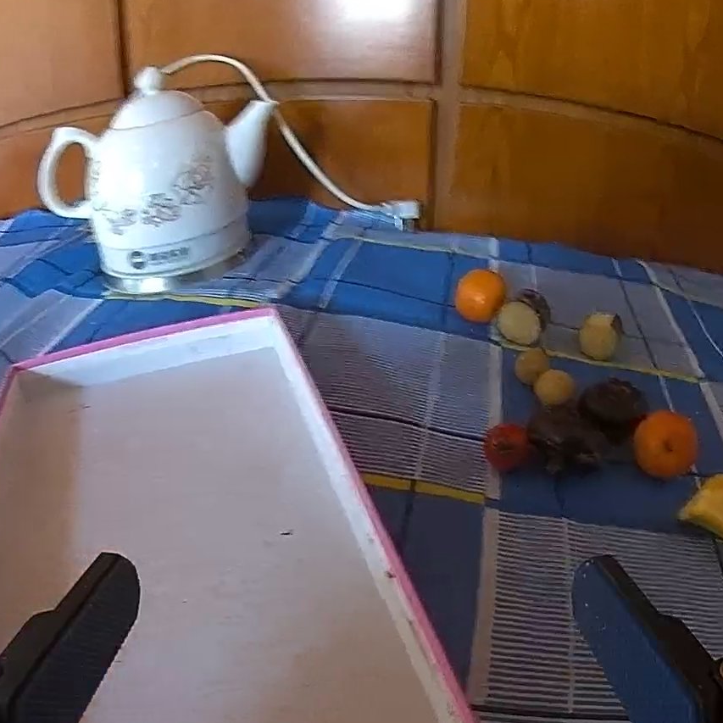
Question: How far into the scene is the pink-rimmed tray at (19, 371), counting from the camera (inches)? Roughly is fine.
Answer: 12

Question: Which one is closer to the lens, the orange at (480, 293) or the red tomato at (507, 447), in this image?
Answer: red tomato

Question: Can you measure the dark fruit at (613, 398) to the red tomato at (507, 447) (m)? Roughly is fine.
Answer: 0.09

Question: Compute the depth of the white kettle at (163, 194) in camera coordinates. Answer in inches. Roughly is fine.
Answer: 15

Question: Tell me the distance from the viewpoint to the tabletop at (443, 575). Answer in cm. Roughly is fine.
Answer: 22

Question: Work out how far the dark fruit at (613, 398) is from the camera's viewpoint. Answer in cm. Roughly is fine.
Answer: 29

